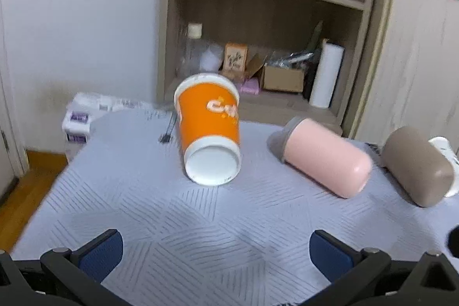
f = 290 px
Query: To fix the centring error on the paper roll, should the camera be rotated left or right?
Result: Right
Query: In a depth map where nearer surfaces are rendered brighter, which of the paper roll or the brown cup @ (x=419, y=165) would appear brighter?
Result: The brown cup
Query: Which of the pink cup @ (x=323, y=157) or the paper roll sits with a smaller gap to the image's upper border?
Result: The paper roll
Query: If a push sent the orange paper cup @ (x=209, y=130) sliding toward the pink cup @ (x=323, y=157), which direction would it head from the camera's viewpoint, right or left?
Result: Right
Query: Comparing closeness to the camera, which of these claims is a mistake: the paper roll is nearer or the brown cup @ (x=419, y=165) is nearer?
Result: The paper roll is nearer
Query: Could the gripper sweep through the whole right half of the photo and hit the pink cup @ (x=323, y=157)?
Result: Yes
